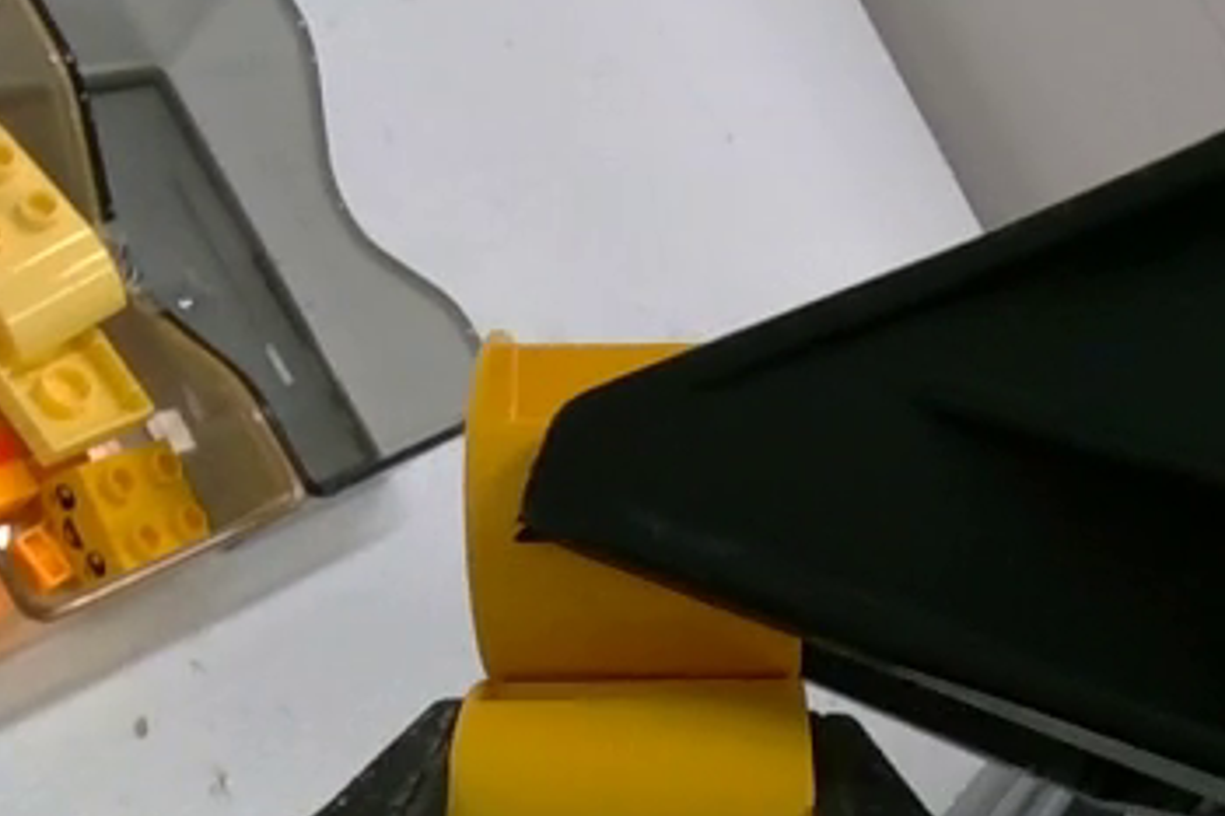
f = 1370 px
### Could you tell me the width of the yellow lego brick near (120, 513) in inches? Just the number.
1.4

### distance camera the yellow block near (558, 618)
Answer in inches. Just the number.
5.1

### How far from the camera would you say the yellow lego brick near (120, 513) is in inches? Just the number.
14.1

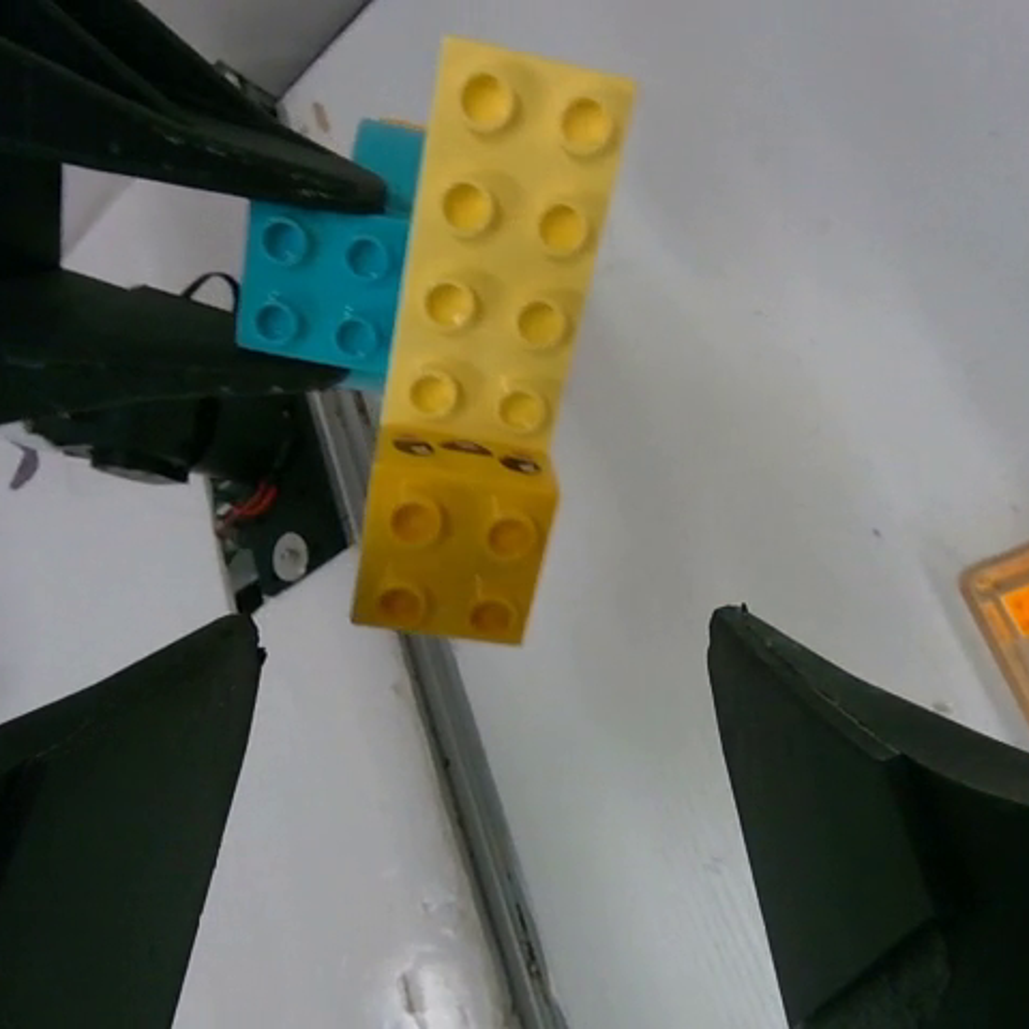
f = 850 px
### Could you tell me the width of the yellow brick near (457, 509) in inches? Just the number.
1.2

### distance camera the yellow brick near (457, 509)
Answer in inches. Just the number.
5.6

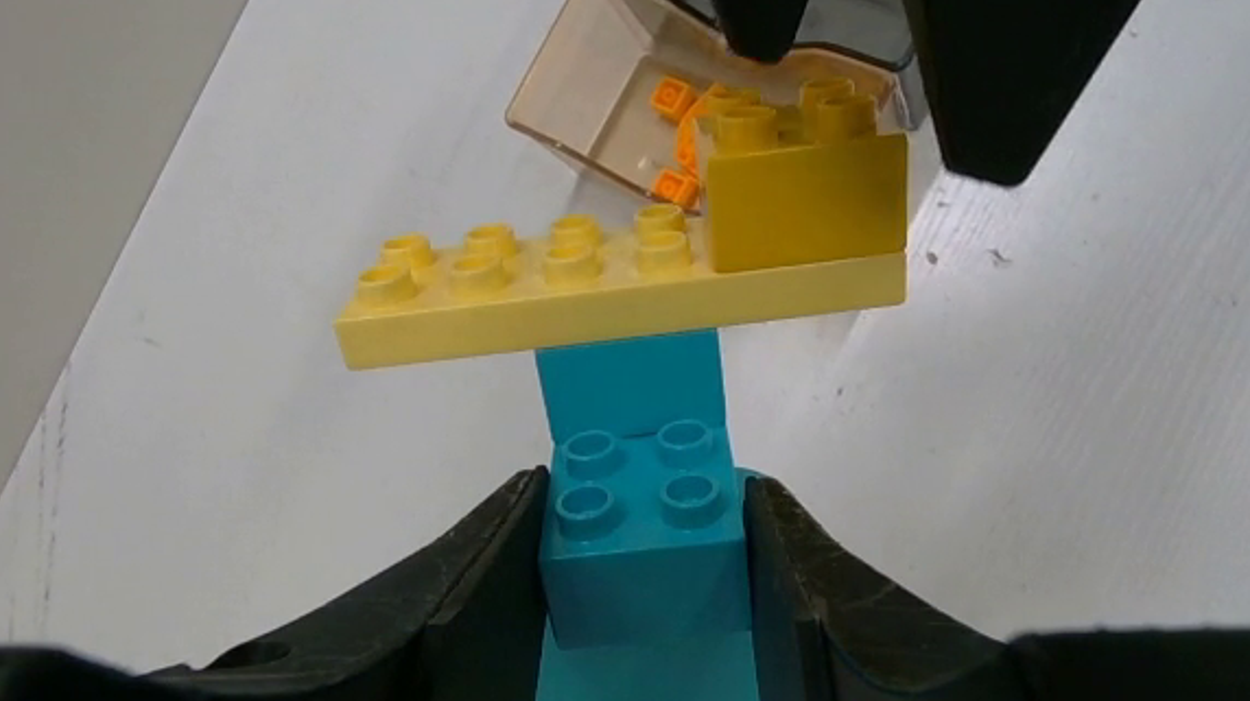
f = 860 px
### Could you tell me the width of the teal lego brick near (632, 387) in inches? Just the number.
0.7

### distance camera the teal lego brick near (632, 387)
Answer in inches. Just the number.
5.9

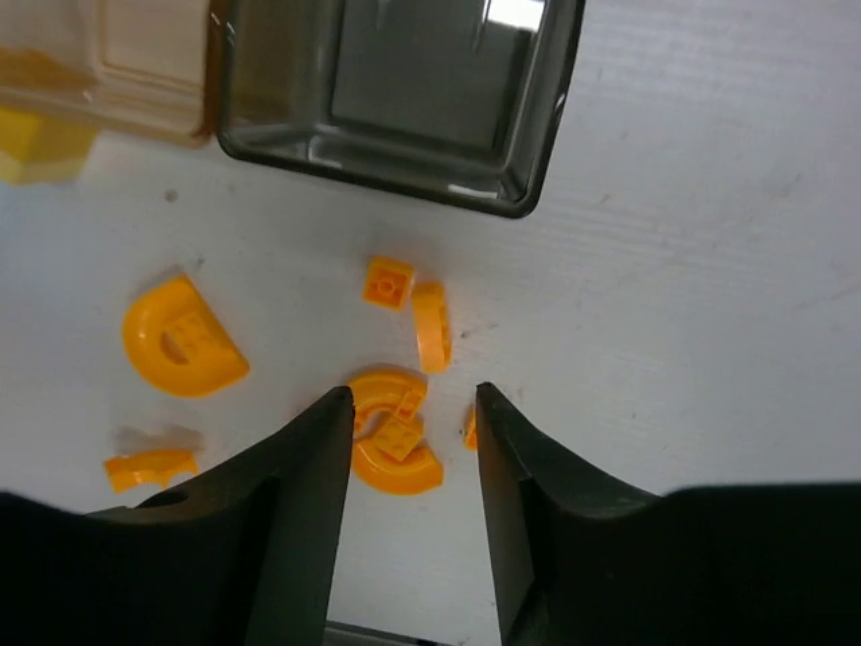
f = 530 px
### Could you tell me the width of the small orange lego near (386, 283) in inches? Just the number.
0.7

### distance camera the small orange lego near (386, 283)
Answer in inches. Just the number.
7.9

